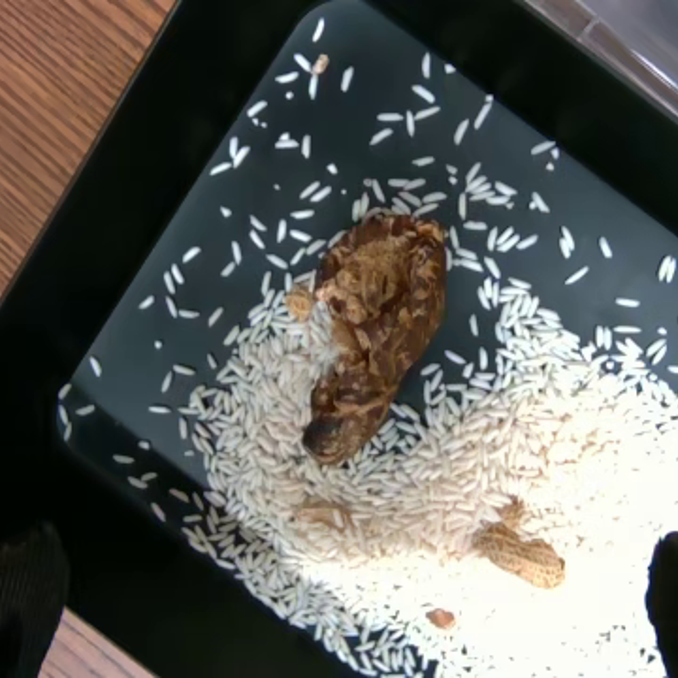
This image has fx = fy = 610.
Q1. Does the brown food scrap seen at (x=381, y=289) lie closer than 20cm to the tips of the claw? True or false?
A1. True.

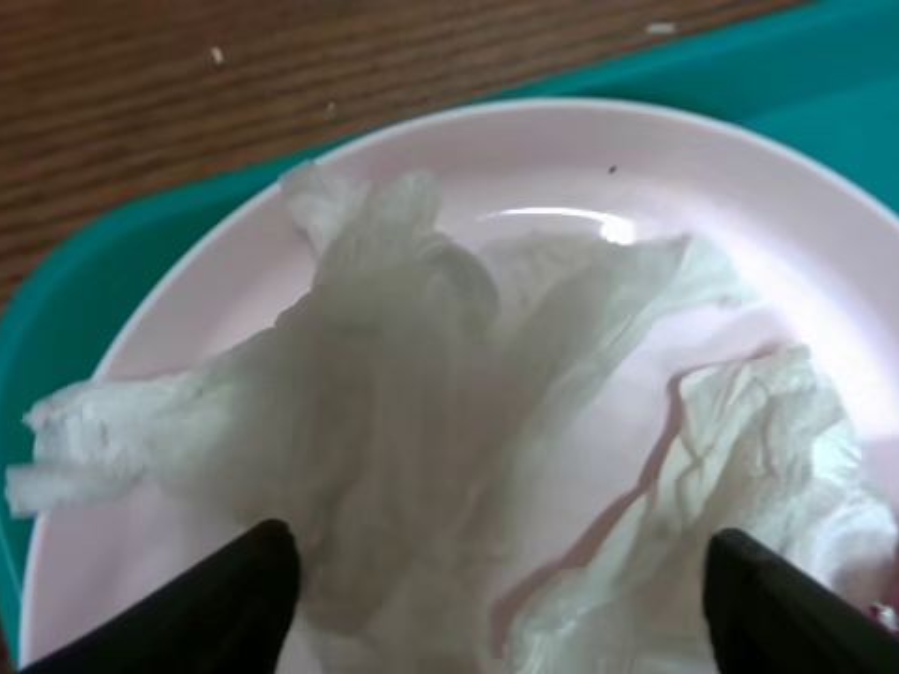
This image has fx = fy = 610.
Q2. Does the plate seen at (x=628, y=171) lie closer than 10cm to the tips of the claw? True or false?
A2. True.

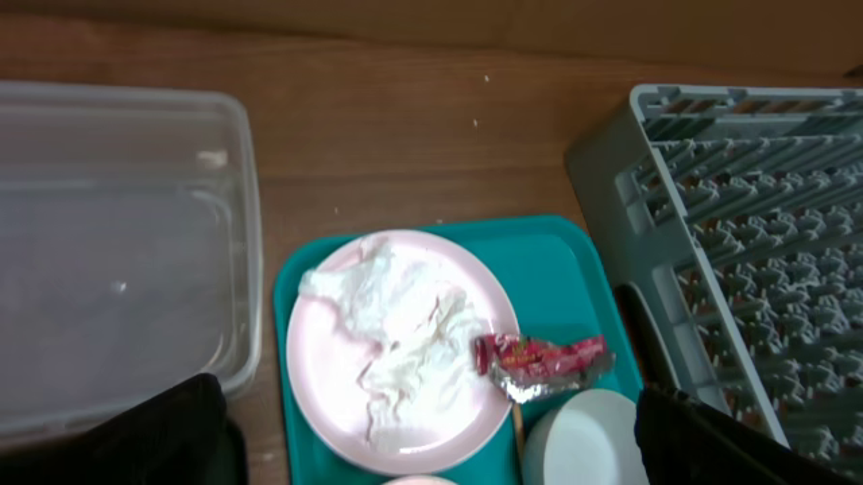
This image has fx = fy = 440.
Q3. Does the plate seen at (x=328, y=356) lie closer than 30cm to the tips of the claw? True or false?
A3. True.

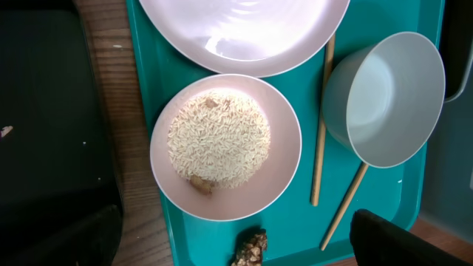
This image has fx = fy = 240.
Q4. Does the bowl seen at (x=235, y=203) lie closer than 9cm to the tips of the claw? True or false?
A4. False.

